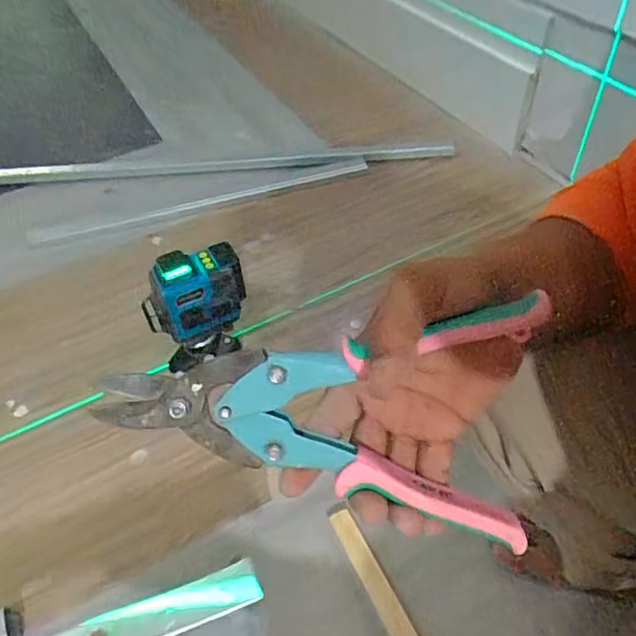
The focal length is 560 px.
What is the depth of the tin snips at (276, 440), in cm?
29.2
